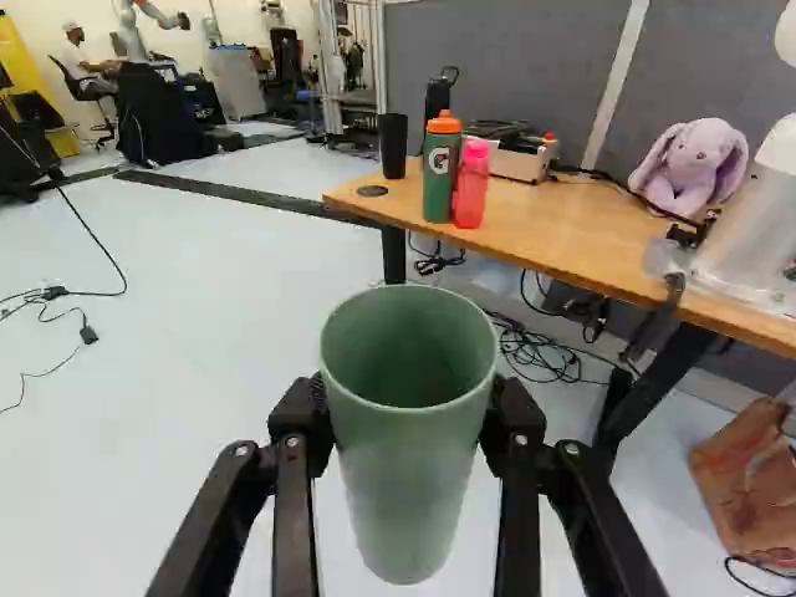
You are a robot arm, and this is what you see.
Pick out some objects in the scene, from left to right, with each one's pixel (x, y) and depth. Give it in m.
black cup: [393, 127]; 0.769 m
black water bottle: [438, 88]; 0.793 m
green Gatorade bottle: [442, 144]; 0.557 m
pink bottle: [468, 207]; 0.611 m
purple bunny plush toy: [690, 166]; 0.615 m

